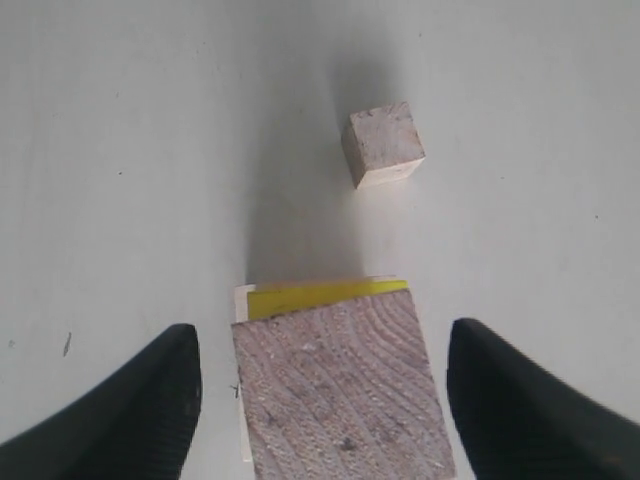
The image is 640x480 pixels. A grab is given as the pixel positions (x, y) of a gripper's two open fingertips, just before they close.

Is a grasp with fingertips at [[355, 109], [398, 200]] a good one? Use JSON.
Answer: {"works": true}

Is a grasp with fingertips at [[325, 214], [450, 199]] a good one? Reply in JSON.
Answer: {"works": false, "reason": "slips"}

